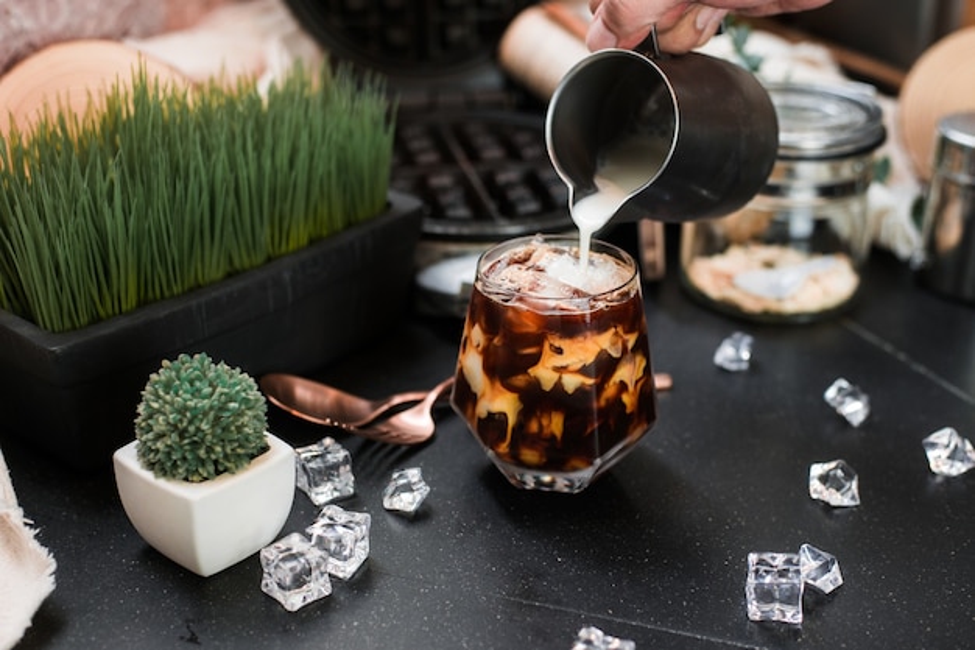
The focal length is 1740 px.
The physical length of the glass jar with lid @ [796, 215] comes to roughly thirteen centimetres.
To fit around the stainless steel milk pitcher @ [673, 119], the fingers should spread seven centimetres.
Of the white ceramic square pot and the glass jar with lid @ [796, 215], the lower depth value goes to the white ceramic square pot.
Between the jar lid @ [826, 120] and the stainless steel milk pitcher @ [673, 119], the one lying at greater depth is the jar lid.
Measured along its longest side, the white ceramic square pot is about six centimetres.
